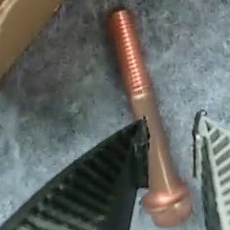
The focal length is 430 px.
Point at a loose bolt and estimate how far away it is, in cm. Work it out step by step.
Pixel: (139, 87)
Edges: (128, 10), (171, 226)
Apparent size = sqrt((171 - 128)**2 + (226 - 10)**2) = 220 px
Real size ~ 8.0 cm
Depth = focal length * real size / apparent size = 430 * 8.0 / 220 = 15.6 cm
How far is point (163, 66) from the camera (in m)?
0.157
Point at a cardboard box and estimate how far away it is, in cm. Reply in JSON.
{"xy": [11, 21], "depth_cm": 11.7}
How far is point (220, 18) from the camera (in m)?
0.153
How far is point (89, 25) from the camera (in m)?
0.158
